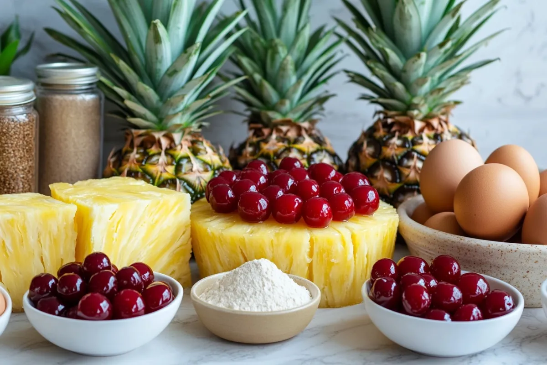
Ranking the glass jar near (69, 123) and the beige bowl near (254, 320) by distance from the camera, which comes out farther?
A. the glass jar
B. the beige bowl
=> A. the glass jar
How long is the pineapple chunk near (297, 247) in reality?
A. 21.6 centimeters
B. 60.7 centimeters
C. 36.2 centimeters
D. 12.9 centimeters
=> D. 12.9 centimeters
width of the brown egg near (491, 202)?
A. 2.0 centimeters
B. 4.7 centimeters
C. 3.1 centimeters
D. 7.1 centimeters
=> B. 4.7 centimeters
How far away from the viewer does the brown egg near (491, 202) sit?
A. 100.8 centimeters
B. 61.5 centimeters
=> B. 61.5 centimeters
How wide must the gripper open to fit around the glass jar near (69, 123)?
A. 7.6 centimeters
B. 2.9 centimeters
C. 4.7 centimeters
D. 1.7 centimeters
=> C. 4.7 centimeters
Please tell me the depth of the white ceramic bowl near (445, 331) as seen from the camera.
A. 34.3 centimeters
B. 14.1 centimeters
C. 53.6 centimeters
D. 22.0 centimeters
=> C. 53.6 centimeters
